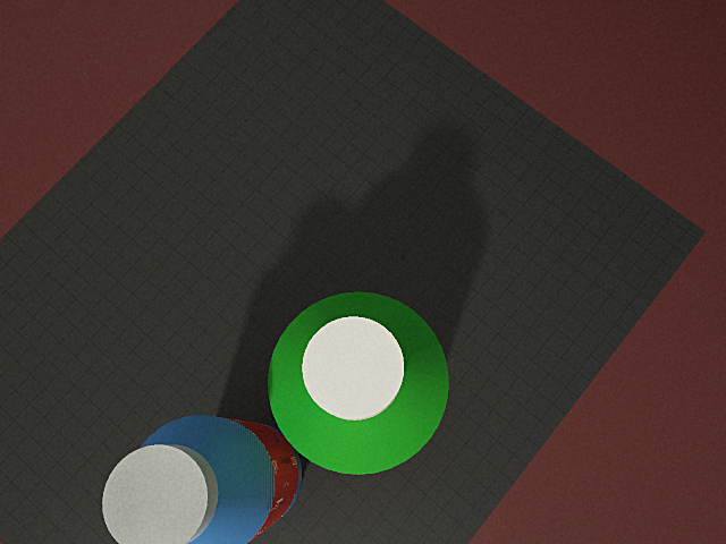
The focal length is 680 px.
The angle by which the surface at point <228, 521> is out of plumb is 22°.
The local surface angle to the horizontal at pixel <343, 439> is 57°.
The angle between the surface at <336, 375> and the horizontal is 0°.
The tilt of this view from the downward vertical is 14°.
